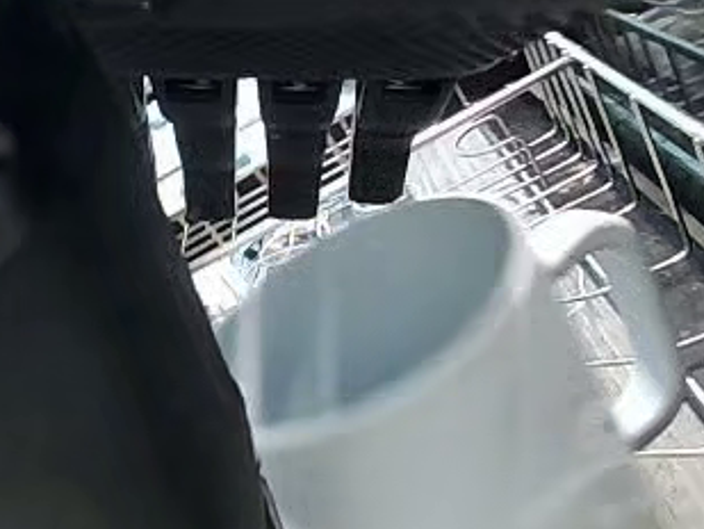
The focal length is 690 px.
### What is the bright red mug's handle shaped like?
The mug is whitish, not red; its handle is a curved loop.

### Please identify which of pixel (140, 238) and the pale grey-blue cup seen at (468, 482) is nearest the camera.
pixel (140, 238)

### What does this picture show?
Black gripper fingers are next to a pale mug with a handle, with metal wire racks behind it.

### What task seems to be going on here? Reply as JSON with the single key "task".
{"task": "handling a mug at a wire dish rack"}

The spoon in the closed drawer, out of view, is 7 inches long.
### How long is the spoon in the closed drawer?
The spoon in the closed drawer is 7 inches long.

